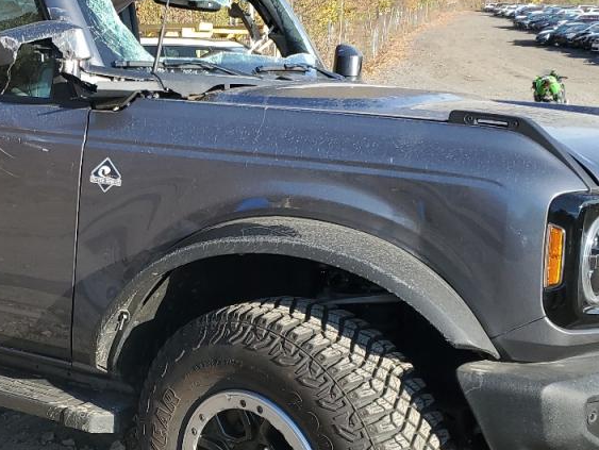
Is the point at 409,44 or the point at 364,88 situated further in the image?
the point at 409,44

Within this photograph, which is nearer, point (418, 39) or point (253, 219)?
point (253, 219)

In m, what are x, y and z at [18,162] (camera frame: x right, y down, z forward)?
(-0.93, -0.21, 3.38)

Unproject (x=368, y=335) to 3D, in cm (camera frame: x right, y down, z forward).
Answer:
(20, 32, 302)

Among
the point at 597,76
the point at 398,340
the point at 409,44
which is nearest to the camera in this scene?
the point at 398,340

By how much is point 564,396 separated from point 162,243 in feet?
4.05

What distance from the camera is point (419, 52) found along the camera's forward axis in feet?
133

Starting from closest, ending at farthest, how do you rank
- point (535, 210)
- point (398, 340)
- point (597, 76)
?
point (535, 210) → point (398, 340) → point (597, 76)

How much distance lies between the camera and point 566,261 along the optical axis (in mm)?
2816

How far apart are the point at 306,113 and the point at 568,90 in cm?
2436

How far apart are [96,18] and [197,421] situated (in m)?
1.43

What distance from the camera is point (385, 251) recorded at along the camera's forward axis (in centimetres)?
290

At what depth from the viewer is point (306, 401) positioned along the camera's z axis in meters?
2.87

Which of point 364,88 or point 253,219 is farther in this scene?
point 364,88

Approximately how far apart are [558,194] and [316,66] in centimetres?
205

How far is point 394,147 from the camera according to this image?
294cm

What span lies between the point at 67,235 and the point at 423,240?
1169 millimetres

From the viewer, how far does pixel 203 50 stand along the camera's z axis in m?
3.99

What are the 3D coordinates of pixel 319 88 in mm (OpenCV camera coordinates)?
(68, -495, 3839)

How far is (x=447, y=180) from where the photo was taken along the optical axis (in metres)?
2.86

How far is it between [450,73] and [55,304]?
28855mm

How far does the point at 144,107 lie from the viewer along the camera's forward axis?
10.7ft

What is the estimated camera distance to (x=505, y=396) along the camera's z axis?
2.80m
